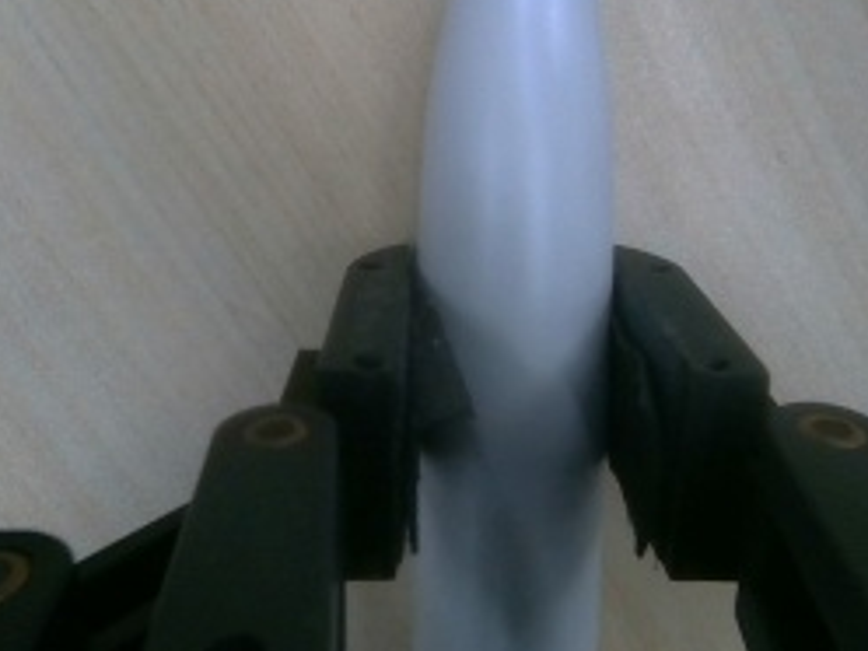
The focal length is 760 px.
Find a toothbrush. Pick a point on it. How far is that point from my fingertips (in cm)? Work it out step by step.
Where the fingertips would meet: pixel (496, 299), depth ≈ 11.2 cm
Toothbrush: pixel (516, 141), depth ≈ 8.1 cm
Ahead = object depth - fingertip depth = 8.1 - 11.2 = -3.1 cm
Right of the fingertips ≈ 0.0 cm
Down from the fingertips ≈ -1.9 cm
Distance = √(ahead² + right² + down²) = √((-3.1)² + 0.0² + (-1.9)²) = 3.6 cm
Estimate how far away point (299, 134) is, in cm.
11.3
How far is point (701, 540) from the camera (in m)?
0.075
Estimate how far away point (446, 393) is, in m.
0.086
